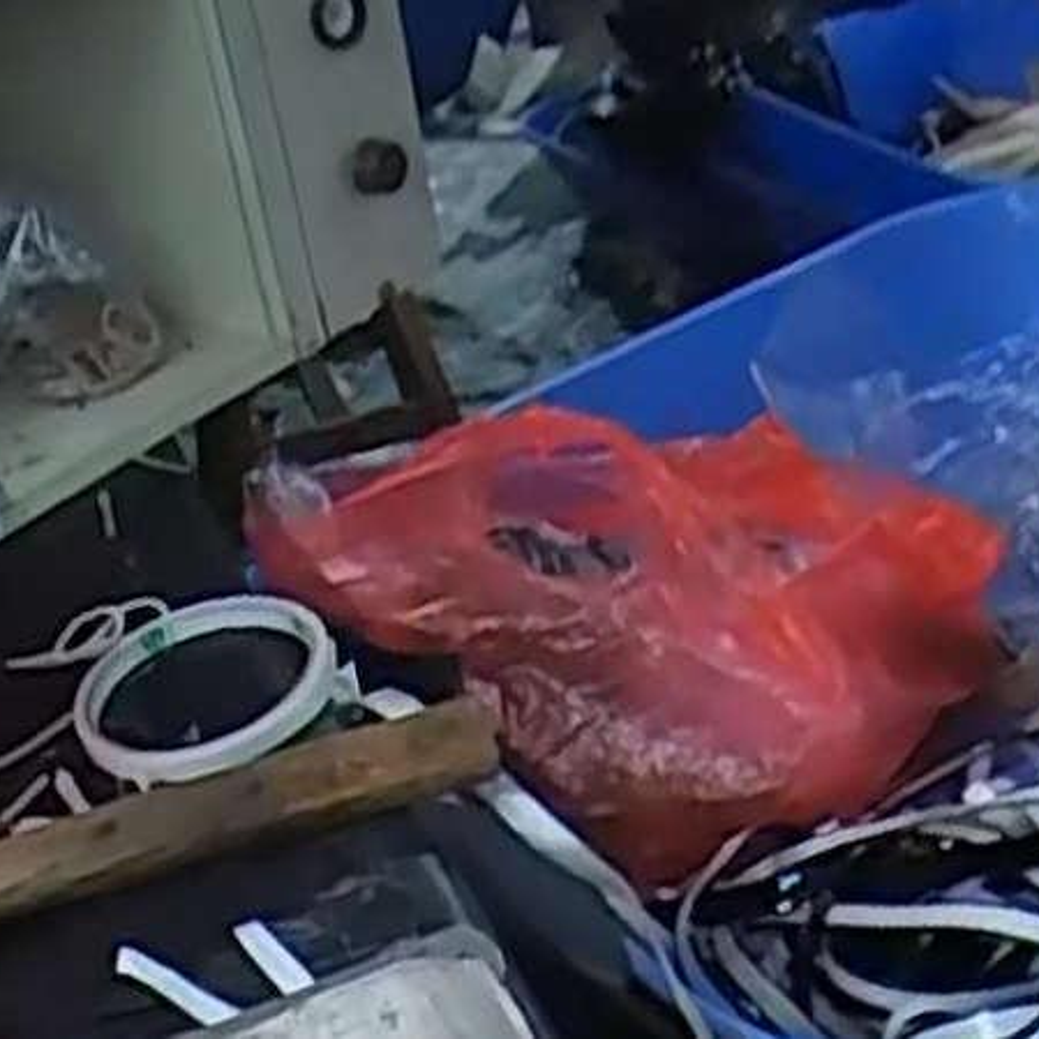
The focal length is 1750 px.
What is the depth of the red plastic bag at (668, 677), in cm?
77.6
